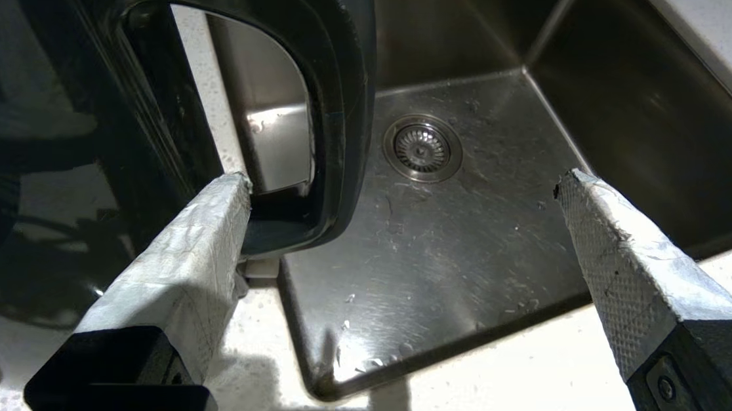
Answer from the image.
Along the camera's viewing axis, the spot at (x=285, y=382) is 23.8 centimeters out.
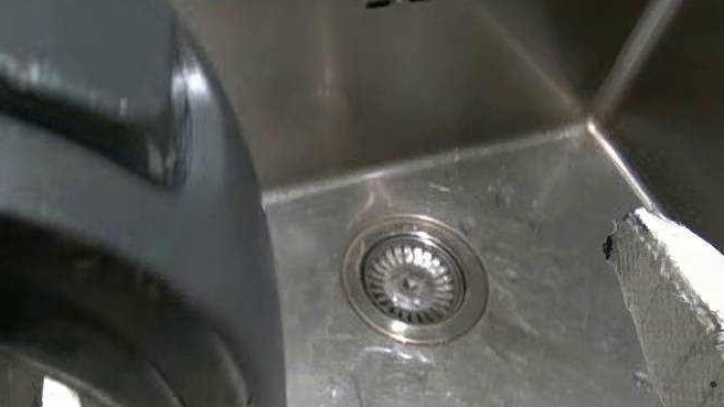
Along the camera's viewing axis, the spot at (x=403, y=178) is 61.9 centimeters out.
